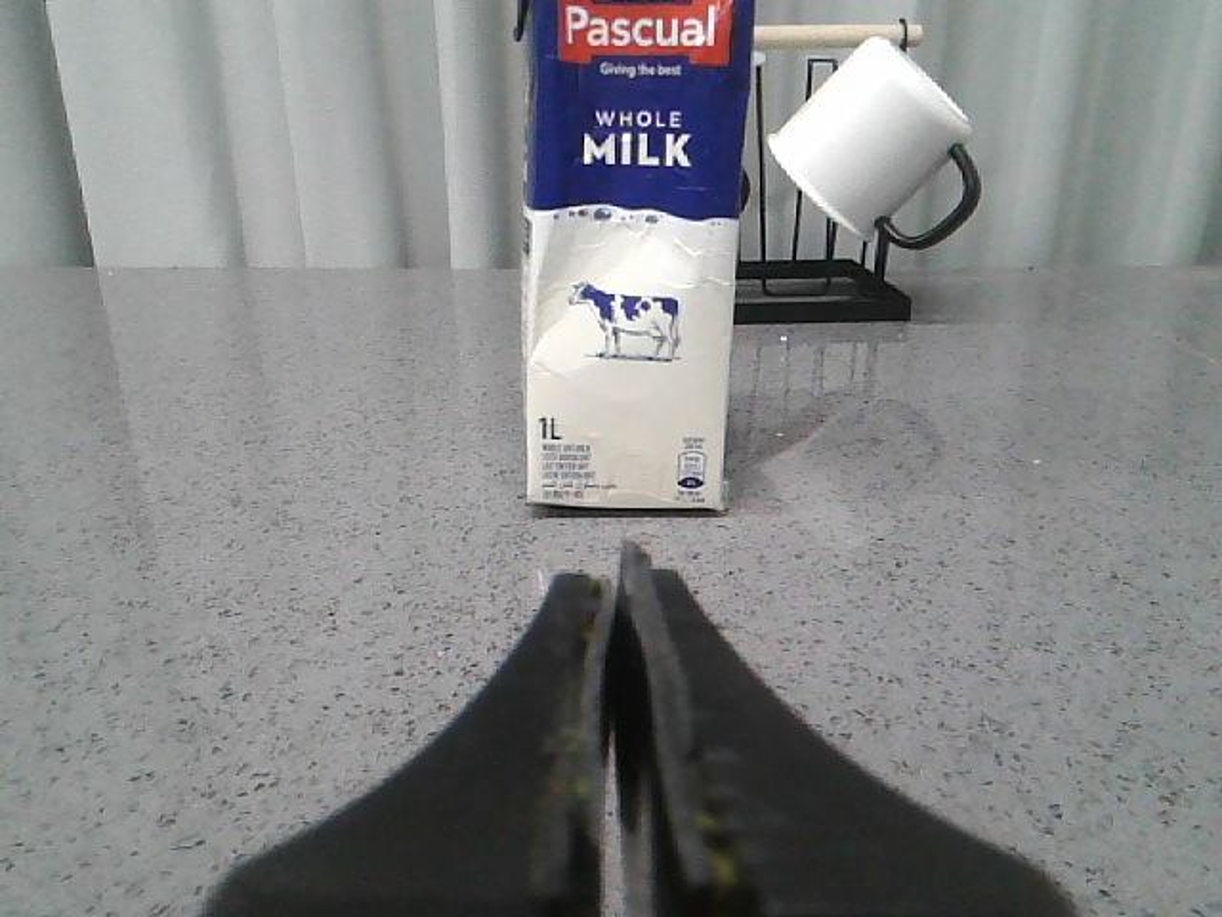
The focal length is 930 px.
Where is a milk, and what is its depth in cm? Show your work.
Location: (632, 268)
Edges: (522, 255), (736, 255)
Apparent size = 736 - 522 = 214 px
Actual size: about 7.3 cm
Distance = focal length * actual size / apparent size = 930 * 7.3 / 214 = 31.7 cm
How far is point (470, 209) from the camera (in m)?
0.756
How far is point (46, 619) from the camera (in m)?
0.294
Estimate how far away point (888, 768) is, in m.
0.230
